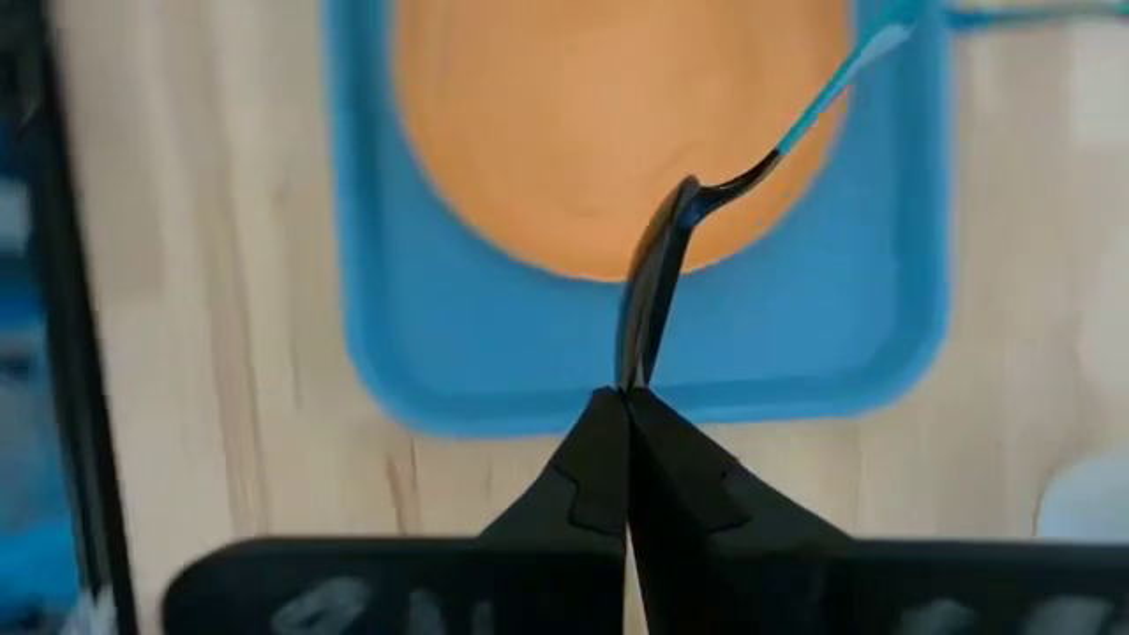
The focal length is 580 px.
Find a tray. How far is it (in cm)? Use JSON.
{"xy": [805, 328], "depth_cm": 35.2}
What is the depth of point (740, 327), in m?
0.352
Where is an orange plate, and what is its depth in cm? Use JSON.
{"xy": [577, 99], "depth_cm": 33.4}
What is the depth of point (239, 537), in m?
0.362
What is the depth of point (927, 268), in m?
0.337
